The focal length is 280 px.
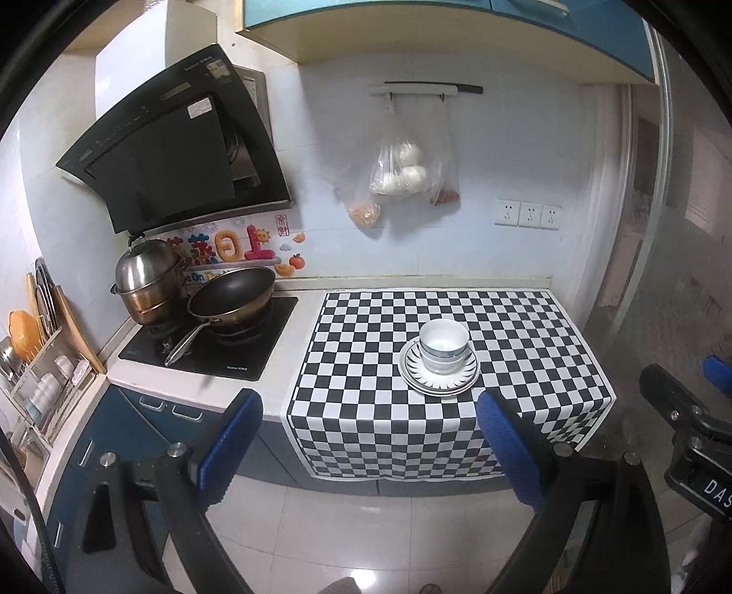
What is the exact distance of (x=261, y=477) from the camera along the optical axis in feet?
3.62

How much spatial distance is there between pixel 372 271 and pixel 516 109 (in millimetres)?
812

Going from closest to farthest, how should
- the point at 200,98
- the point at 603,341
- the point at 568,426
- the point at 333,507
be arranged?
the point at 200,98 → the point at 568,426 → the point at 603,341 → the point at 333,507

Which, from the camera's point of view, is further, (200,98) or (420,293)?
(420,293)

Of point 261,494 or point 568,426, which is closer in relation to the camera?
point 568,426

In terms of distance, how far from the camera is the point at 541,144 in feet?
2.28

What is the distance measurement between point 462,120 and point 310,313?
0.84 meters

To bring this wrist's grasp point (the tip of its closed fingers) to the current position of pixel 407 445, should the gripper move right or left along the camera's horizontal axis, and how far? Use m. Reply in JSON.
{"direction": "right", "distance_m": 0.105}

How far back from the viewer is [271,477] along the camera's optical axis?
42.11 inches

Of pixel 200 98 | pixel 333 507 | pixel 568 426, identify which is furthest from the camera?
pixel 333 507

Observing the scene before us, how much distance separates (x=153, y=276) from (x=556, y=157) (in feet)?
4.95

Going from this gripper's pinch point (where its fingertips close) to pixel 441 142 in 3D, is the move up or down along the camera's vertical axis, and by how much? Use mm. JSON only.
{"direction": "up", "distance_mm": 538}

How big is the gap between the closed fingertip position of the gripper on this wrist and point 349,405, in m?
0.57

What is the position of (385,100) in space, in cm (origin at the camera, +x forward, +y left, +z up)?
(68.4, -5.9, 64.1)

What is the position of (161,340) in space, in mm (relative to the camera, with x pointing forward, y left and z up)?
(905, 831, -127)

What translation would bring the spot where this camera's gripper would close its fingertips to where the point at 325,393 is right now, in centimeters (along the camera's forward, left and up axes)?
(56.5, 10.7, -18.3)

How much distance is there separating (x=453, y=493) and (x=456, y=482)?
208mm

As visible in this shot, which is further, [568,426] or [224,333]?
[224,333]

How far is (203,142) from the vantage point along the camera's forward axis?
573mm

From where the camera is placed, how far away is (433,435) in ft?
2.03

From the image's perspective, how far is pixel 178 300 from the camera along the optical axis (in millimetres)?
930

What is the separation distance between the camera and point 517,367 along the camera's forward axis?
704 mm

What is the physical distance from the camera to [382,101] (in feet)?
2.27

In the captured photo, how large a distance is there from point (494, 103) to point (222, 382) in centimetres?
121.3

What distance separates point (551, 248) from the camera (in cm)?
91.8

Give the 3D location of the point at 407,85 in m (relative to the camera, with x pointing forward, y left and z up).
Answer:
(0.630, -0.121, 0.666)

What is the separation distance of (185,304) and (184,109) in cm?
76.5
